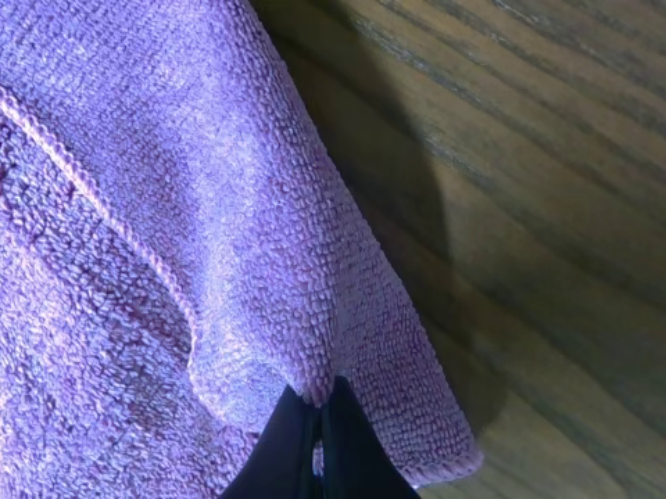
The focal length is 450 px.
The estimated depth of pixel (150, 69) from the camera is 10.2 centimetres.
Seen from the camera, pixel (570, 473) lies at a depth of 11.4 centimetres.
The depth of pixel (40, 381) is 11.8 centimetres.
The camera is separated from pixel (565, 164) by 10.4 centimetres.
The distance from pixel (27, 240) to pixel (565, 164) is 13.2 centimetres.
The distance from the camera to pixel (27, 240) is 11.0 centimetres.
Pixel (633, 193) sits 10.3 centimetres from the camera.
